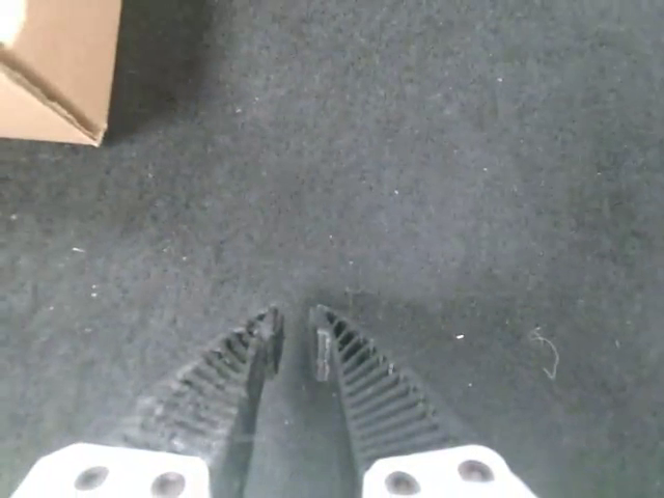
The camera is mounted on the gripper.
1. Looking at this photo, what's the depth of the spot at (289, 74) in inches? Leave out the unit.
5.9
2. The spot at (119, 76): more than 3 inches from the lens or not? (yes/no)
Yes
3. Which of the spot at (367, 379) and the spot at (97, 143) is the camera farther from?
spot at (97, 143)
4. In this picture, how far from the camera is the spot at (542, 220) in inches? Leave out the unit.
6.1
